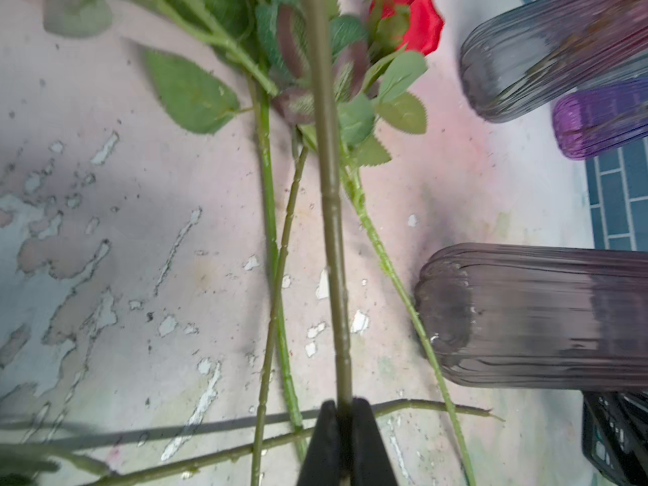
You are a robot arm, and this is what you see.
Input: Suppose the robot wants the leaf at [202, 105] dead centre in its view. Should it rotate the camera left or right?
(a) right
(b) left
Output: b
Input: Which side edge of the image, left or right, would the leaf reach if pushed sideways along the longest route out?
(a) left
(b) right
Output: b
